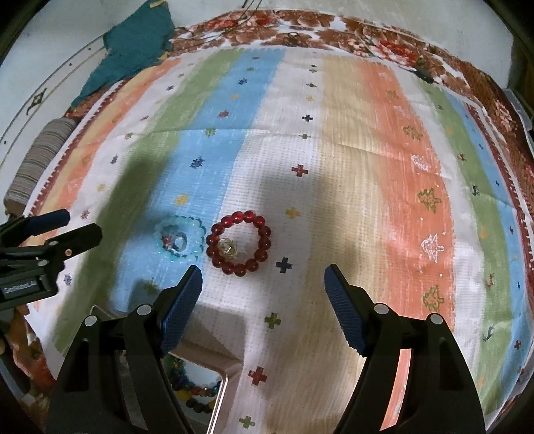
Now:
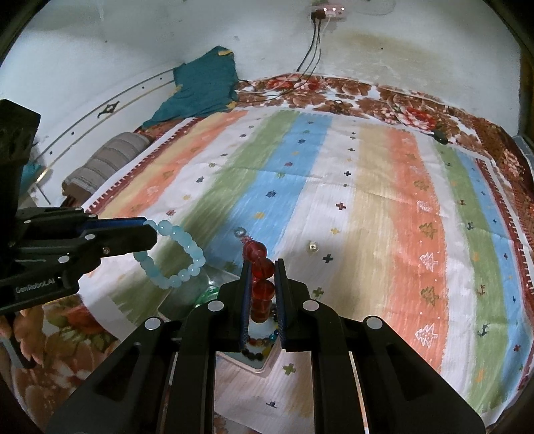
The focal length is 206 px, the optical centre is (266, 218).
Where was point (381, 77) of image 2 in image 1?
[347, 9]
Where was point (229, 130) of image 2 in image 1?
[156, 84]
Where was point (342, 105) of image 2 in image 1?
[298, 37]
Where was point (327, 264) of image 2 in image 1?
[283, 274]
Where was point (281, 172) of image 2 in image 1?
[211, 127]
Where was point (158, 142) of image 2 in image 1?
[84, 120]
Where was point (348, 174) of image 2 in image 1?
[308, 118]
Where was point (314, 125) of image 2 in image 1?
[261, 60]
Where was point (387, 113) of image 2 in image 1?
[356, 44]
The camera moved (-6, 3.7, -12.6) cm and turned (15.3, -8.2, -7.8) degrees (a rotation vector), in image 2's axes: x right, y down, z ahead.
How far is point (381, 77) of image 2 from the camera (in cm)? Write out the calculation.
In image 1: (347, 9)
Lens distortion: too large to triangulate
Estimated depth ≈ 68.6 cm
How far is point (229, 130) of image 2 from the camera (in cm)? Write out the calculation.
In image 1: (156, 84)
Lens distortion: too large to triangulate
Estimated depth ≈ 65.3 cm
